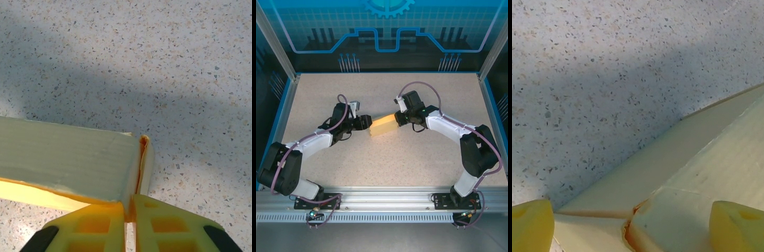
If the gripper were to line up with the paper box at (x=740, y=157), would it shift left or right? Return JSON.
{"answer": "right"}

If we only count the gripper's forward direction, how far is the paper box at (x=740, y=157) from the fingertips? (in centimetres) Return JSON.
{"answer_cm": 3.7}

